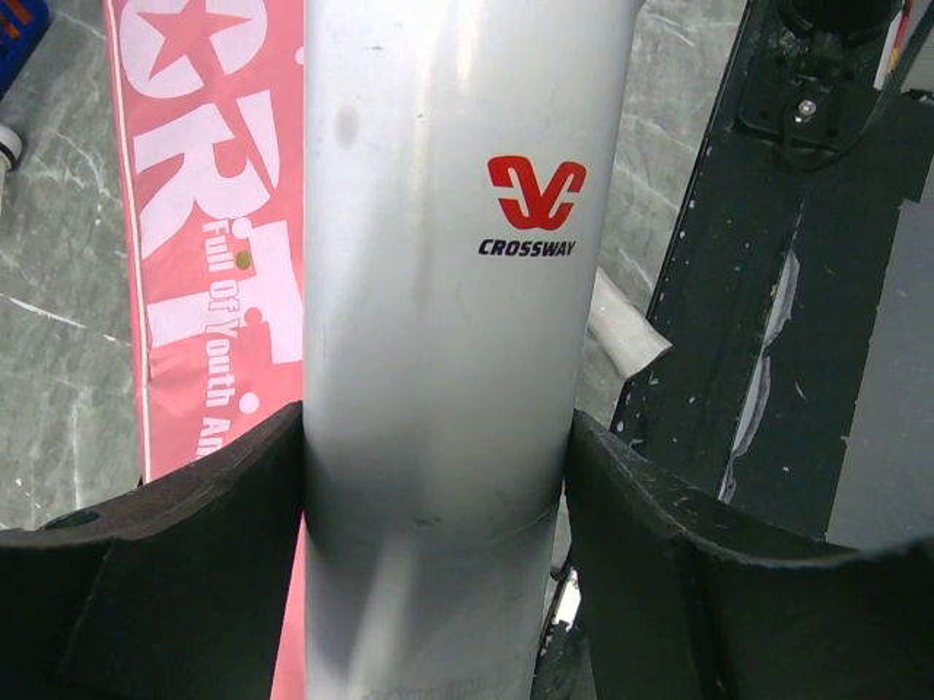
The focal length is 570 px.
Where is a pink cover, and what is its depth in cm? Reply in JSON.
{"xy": [209, 83], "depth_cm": 35.8}
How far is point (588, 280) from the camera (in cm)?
11.2
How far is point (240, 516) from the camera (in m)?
0.10
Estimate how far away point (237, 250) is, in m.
0.34
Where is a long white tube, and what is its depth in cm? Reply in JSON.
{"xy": [461, 117], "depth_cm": 8.7}
